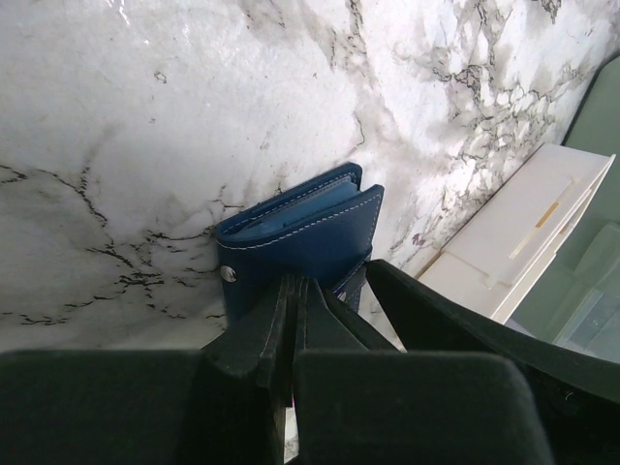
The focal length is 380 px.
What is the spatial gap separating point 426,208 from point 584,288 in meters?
0.38

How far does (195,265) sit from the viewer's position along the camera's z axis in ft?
0.43

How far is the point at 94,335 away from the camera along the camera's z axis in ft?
0.38

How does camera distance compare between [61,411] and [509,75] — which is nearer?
[61,411]

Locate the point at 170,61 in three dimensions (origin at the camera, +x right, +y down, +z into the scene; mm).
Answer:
(-35, -43, 92)

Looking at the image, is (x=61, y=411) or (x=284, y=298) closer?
(x=61, y=411)

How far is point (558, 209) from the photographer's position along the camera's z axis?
0.32m

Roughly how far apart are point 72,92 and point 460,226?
0.30 m

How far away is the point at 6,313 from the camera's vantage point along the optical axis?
0.09 meters

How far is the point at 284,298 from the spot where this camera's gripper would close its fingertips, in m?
0.04

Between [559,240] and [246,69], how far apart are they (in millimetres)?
419

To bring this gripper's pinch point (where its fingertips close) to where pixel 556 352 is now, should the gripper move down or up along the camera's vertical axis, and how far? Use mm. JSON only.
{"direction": "down", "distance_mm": 26}

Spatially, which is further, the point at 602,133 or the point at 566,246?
the point at 566,246

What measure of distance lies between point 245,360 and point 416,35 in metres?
0.15

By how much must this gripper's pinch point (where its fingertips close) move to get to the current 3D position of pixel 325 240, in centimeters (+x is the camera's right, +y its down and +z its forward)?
(1.2, -1.7, 0.4)

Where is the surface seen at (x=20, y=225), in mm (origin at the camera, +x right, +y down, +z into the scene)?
(-67, -3, 86)

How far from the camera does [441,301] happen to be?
0.544 ft

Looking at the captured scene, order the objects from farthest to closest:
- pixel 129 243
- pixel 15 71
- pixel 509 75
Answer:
pixel 509 75 > pixel 129 243 > pixel 15 71

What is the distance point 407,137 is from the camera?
0.19 m

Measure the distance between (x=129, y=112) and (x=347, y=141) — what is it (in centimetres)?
8.8

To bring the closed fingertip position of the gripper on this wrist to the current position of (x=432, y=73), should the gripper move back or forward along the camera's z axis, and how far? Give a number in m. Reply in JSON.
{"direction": "forward", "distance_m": 0.028}

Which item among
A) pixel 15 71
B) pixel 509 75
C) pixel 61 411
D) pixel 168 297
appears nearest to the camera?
pixel 61 411

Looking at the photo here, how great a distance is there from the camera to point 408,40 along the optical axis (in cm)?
15.2

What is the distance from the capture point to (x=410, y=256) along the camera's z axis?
27.3cm

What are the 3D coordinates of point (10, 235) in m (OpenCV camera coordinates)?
(-0.069, 0.000, 0.086)

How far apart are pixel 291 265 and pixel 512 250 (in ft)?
0.75

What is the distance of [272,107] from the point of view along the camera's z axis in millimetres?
121
